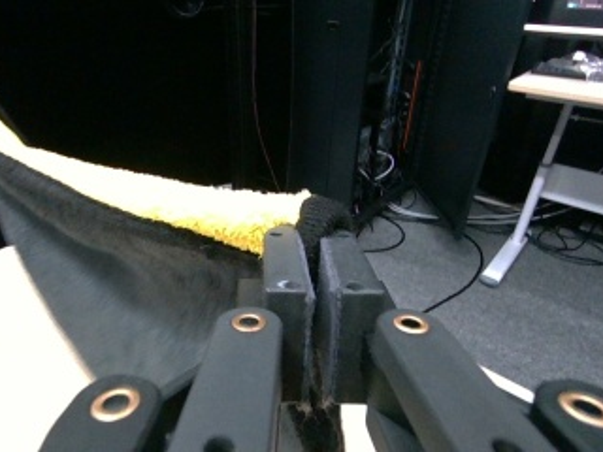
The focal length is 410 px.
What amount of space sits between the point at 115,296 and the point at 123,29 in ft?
4.027

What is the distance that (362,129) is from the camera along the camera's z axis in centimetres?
173.4

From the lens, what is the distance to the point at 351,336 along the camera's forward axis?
77 millimetres

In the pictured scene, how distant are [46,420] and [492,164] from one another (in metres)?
2.181

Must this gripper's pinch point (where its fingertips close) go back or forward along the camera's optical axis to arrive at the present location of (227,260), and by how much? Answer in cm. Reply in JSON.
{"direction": "forward", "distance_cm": 2.0}

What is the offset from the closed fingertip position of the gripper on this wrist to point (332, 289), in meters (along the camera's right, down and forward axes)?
(0.007, 0.003, -0.035)

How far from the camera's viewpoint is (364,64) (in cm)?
143.1

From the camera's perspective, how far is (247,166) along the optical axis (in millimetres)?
1661

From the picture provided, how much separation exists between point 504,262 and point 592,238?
547 mm

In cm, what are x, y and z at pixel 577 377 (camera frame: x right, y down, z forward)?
(81.8, 45.3, 129.0)

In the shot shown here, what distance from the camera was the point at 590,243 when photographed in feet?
6.308

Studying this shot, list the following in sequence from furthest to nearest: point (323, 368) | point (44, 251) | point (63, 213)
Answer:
point (44, 251) → point (63, 213) → point (323, 368)

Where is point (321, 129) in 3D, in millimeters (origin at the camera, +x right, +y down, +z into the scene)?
(74, -383, 1630)

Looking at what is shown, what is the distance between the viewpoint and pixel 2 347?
1.386 feet

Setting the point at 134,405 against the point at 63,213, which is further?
the point at 63,213

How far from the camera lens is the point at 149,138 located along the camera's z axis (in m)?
1.364

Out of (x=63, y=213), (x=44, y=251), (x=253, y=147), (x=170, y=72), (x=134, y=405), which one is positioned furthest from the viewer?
(x=253, y=147)

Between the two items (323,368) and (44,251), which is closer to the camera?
(323,368)

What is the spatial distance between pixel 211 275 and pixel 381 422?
0.087 meters

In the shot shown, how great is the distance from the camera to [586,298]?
159.8 centimetres

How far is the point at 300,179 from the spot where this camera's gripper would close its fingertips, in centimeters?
169.8

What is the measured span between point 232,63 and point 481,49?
0.912 m

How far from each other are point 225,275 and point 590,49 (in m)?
1.886

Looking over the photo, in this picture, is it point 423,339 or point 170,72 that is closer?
point 423,339

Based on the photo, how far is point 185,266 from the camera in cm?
15.4

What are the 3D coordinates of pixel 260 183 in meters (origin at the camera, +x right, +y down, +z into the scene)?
(-0.178, -0.183, 1.756)

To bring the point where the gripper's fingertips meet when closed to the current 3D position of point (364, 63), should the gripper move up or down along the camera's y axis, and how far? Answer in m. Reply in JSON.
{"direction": "up", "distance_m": 0.569}
